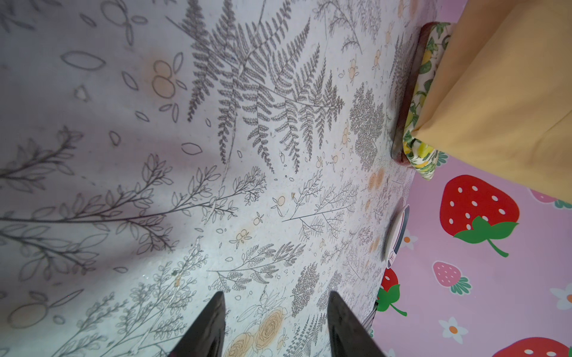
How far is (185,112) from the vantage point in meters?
0.09

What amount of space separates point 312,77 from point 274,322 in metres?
0.22

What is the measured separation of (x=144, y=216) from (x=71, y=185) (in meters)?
0.03

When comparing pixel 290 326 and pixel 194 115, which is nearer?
pixel 194 115

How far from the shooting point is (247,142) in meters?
0.12

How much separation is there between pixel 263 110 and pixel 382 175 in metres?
0.32

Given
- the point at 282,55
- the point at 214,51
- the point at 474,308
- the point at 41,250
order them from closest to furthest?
1. the point at 41,250
2. the point at 214,51
3. the point at 282,55
4. the point at 474,308

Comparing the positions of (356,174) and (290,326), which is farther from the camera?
(356,174)

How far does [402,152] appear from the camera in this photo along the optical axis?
1.153ft

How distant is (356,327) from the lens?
0.229ft

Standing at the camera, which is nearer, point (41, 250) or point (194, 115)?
point (41, 250)

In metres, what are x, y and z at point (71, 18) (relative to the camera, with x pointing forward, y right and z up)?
(0.063, -0.065, 0.050)

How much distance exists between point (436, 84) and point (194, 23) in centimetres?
31.7

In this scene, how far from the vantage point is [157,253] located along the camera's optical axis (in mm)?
100

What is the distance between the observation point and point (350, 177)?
0.849 ft

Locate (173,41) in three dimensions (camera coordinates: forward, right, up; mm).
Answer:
(84, -44, 58)

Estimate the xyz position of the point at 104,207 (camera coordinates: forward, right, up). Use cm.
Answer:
(8.0, -7.0, -0.8)

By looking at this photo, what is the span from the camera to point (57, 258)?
0.242 feet

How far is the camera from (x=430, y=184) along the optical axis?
66.4 cm

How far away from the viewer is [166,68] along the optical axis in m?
0.09

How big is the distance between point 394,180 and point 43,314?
0.52 m

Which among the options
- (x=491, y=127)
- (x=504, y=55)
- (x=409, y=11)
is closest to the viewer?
(x=504, y=55)

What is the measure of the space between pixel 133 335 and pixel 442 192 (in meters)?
0.81
